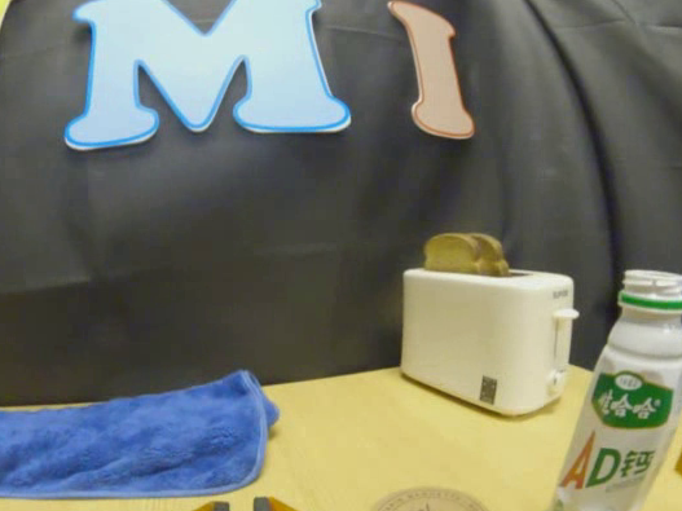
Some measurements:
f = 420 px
Depth-wise, of the spot at pixel (369,382) and the spot at pixel (23,335), the nearer is the spot at pixel (23,335).
The spot at pixel (117,65) has a depth from the camera of 48.0 cm.
The direct distance between the spot at pixel (369,382) and the spot at pixel (23,335) works out to 49.9 cm.
From the viewpoint of this photo, the spot at pixel (278,378) is 58.0 cm away.
The spot at pixel (165,232) lies at roughly 50.7 cm from the camera.
The spot at pixel (73,383) has a depth from the camera of 46.0 cm.
The actual distance between the spot at pixel (165,232) and the spot at pixel (278,378) is close to 28.7 cm.
From the lens, the spot at pixel (546,443) is about 36.5 cm away.
